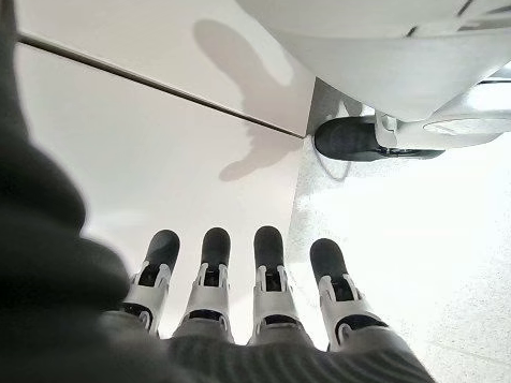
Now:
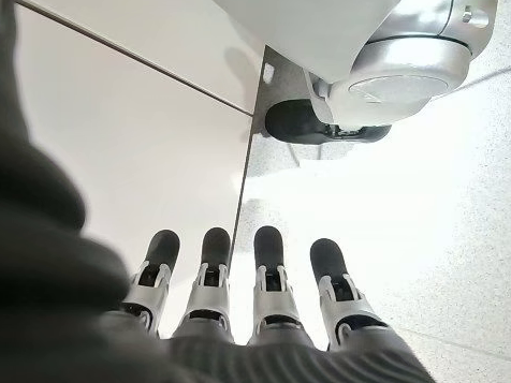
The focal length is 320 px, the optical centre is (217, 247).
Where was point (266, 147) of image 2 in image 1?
[313, 165]
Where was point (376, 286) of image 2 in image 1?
[434, 307]
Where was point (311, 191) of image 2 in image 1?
[362, 208]
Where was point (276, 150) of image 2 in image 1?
[324, 168]
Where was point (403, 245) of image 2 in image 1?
[464, 264]
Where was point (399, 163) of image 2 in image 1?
[459, 179]
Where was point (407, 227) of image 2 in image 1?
[469, 246]
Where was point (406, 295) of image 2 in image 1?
[468, 317]
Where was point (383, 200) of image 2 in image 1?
[442, 217]
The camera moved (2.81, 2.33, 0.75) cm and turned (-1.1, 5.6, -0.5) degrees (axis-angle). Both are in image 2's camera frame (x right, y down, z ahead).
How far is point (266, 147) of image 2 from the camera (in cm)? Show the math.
Same point in image 1: (313, 165)
Lens distortion: small
Without the rotation = (313, 165) rotated by (1.1, -5.6, 0.5) degrees = (281, 161)
Shift in x = 281 − 266 = 15 px
Pixels from centre = 281 − 217 = 64 px
Depth = (focal length × move right − pixels from centre × move ahead) ÷ shift = (320 × 2.81 − 64 × 0.75) ÷ 15 = (899.2 − 48) ÷ 15 = 851.2 ÷ 15 = 56.7 cm
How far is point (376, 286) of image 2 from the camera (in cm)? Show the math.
Same point in image 1: (434, 307)
Lens distortion: small
Without the rotation = (434, 307) rotated by (1.1, -5.6, 0.5) degrees = (390, 299)
Shift in x = 390 − 376 = 14 px
Pixels from centre = 390 − 217 = 173 px
Depth = (focal length × move right − pixels from centre × move ahead) ÷ shift = (320 × 2.81 − 173 × 0.75) ÷ 14 = (899.2 − 129.75) ÷ 14 = 769.45 ÷ 14 = 55.0 cm
